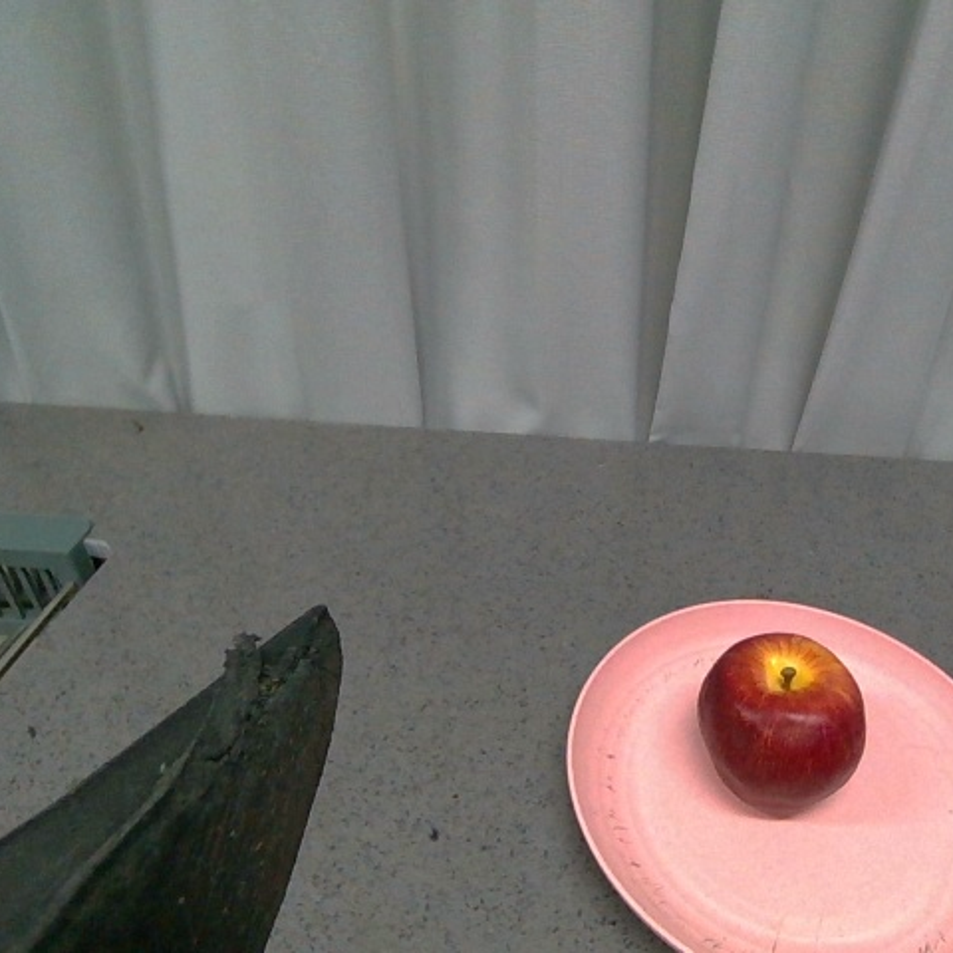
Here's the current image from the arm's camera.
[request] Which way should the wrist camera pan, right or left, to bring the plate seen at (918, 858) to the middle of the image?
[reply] right
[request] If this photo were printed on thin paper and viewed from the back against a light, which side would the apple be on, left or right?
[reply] left
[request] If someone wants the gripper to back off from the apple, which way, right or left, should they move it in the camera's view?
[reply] left
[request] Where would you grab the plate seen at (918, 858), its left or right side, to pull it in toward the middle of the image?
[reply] left
